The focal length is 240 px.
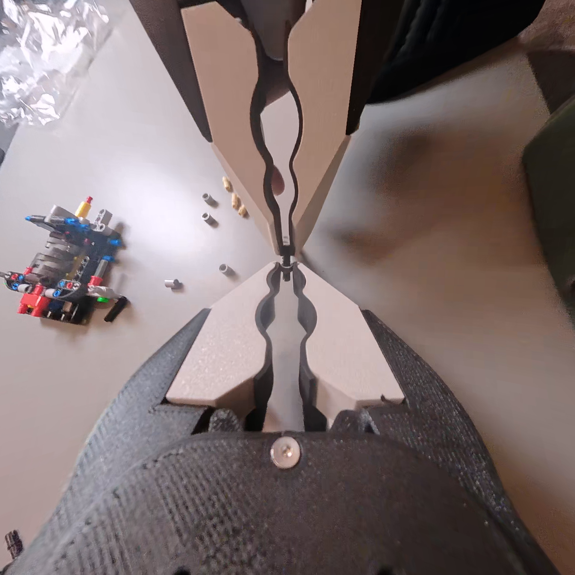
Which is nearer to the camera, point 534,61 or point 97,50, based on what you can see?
point 534,61

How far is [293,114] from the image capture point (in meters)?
0.22

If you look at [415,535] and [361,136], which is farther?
[361,136]

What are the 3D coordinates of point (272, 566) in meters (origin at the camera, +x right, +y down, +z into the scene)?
(-0.002, 0.043, 0.037)

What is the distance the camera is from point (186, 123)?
254mm

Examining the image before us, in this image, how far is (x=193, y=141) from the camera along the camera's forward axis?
0.799 ft

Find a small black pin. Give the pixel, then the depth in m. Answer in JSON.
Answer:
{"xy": [285, 253], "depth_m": 0.139}

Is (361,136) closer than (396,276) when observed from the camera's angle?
No

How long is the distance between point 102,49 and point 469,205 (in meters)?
0.51

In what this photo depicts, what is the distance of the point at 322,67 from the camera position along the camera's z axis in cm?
9.0

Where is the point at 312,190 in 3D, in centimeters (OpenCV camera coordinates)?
(1.2, -4.6, 11.3)

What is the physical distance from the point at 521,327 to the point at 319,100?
6.27 inches

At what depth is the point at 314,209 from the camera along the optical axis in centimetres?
12.3

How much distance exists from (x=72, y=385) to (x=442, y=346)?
26.8 cm

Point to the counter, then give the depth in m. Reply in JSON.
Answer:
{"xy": [140, 149], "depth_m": 0.258}

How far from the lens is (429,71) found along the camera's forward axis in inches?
7.73

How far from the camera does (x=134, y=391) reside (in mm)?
65

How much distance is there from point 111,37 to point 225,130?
43.8 centimetres

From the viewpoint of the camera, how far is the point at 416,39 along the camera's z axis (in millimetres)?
192
